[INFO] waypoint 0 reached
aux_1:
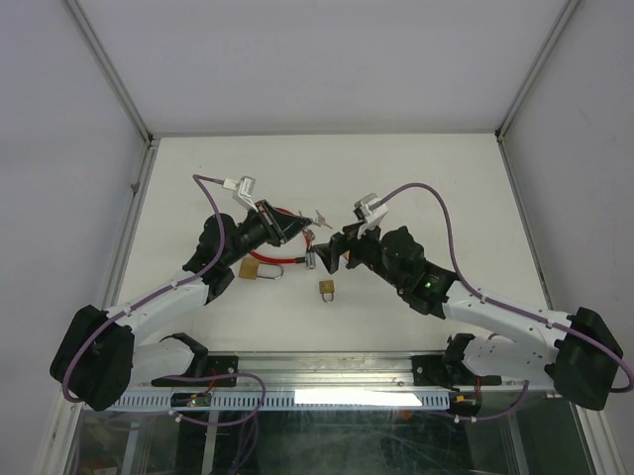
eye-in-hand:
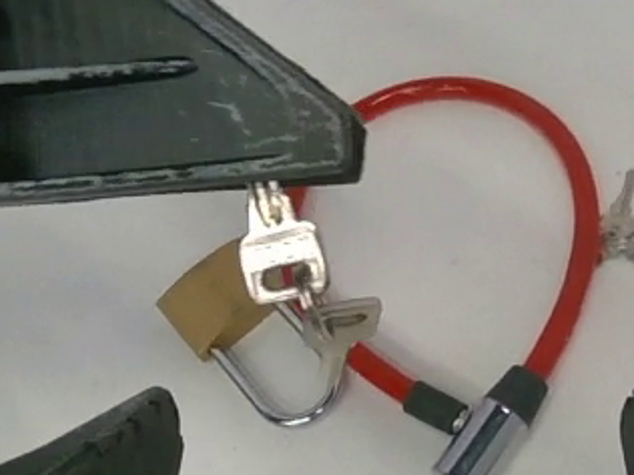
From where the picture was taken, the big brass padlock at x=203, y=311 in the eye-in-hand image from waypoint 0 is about 40.8 centimetres away.
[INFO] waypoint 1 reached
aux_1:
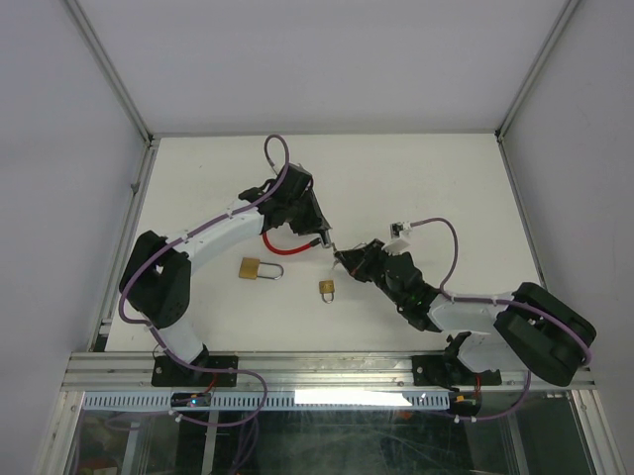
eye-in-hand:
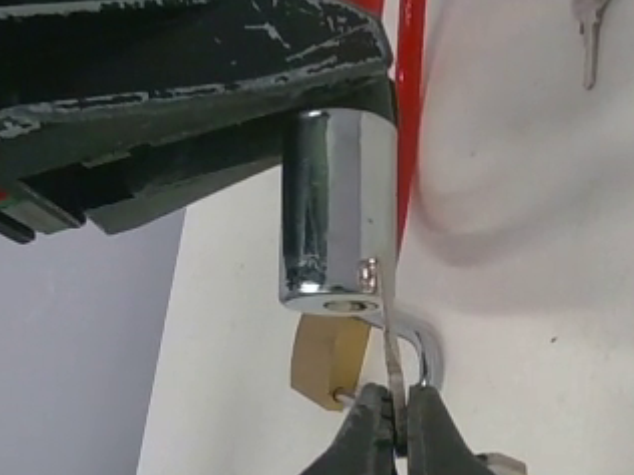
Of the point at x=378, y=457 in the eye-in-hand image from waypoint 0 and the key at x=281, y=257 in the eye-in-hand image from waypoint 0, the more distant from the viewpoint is the point at x=378, y=457 in the eye-in-hand image from waypoint 0.
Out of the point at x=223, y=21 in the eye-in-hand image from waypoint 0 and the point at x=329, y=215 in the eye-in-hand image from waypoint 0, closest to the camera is the point at x=223, y=21 in the eye-in-hand image from waypoint 0.
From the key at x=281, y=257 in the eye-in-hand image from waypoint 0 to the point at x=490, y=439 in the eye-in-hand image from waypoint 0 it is 18.6 centimetres.
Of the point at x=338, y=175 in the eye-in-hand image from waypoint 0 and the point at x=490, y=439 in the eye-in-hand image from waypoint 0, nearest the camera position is the point at x=338, y=175 in the eye-in-hand image from waypoint 0.
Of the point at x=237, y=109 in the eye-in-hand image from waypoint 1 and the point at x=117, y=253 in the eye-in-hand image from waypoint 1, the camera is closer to the point at x=237, y=109 in the eye-in-hand image from waypoint 1.
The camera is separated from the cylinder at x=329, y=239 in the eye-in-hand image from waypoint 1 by 16.3 centimetres.
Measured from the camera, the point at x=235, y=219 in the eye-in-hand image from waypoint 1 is 59.1 centimetres away.
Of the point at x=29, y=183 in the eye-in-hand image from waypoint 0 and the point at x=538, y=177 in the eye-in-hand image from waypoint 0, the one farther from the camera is the point at x=538, y=177 in the eye-in-hand image from waypoint 0.
